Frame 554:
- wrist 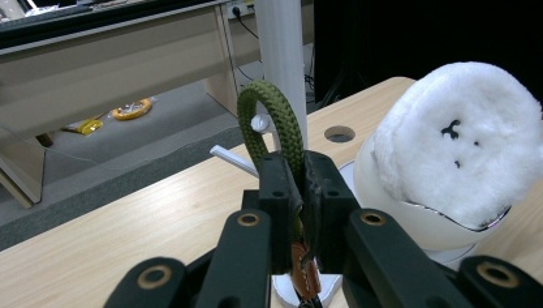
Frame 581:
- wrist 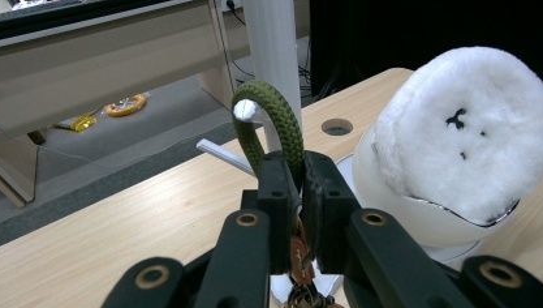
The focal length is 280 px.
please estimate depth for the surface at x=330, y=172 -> Approximately 4 in.
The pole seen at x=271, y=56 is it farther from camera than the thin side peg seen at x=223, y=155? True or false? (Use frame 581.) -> false
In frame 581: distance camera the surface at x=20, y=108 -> 47 in from the camera.
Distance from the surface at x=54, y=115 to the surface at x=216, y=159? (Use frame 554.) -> My estimate is 49 in.
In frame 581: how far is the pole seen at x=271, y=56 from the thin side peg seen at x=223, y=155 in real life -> Close to 3 in.
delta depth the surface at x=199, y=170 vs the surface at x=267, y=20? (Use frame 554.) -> About 12 in further away.
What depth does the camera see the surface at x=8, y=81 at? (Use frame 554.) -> About 44 in from the camera.
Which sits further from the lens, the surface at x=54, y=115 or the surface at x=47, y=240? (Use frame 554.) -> The surface at x=54, y=115, by depth.
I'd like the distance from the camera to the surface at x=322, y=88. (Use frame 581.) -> Looks like 60 in.
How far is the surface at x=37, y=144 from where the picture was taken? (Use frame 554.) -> Close to 65 in.
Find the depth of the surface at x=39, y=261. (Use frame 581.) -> Maybe 12 in.
